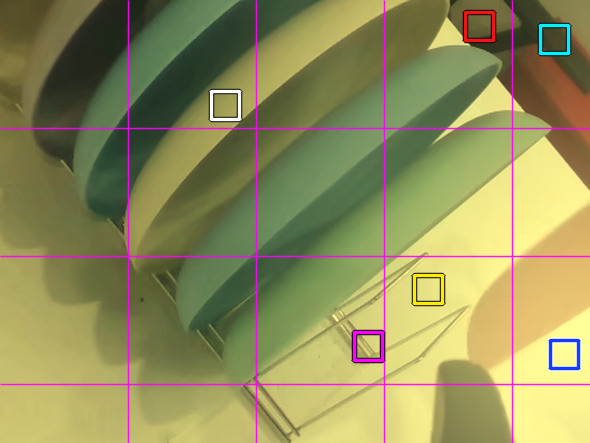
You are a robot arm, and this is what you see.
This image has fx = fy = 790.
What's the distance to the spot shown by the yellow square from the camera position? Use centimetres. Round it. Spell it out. fifty-three centimetres
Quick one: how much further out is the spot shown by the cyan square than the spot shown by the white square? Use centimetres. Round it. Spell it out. one hundred seventeen centimetres
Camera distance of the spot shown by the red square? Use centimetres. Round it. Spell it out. one hundred eighty-six centimetres
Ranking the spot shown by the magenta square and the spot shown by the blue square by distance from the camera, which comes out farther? the spot shown by the blue square
